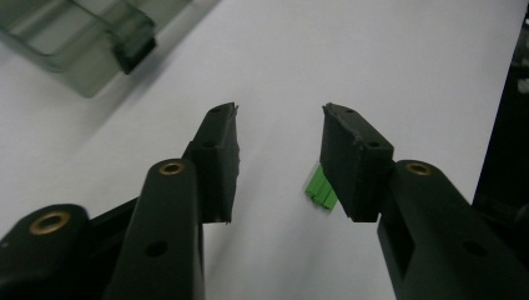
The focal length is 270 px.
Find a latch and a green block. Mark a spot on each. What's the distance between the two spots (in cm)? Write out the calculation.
Latch: at (134, 50), depth ≈ 14.3 cm
Green block: at (320, 190), depth ≈ 15.7 cm
Gap in the image plane ≈ 12.7 cm
Depth gap = 15.7 - 14.3 = 1.4 cm
Total distance = √(gap in the image plane² + depth gap²) = √(12.7² + 1.4²) = 12.8 cm
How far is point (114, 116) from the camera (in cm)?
15.2
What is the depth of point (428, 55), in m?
0.212
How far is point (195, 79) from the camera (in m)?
0.169
